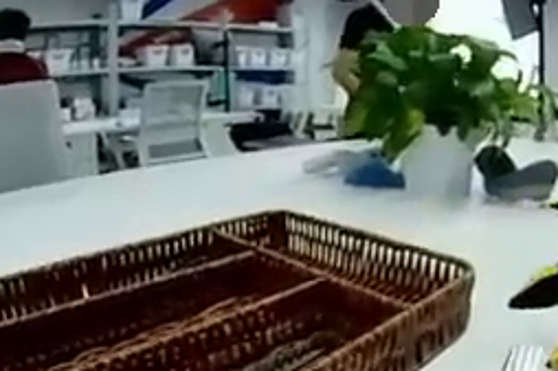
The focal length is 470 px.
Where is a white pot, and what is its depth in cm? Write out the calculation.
Position in the image: (436, 165)
Endpoints: (400, 160), (470, 166)
Apparent size = sqrt((470 - 400)^2 + (166 - 160)^2) = 70 px
True size ≈ 12.6 cm
Distance = focal length * true size / apparent size = 470 * 12.6 / 70 = 84.6 cm
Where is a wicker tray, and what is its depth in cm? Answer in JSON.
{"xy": [308, 343], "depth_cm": 33.3}
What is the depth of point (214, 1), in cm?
443.3
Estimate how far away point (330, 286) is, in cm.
34.2
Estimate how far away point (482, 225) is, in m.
0.638
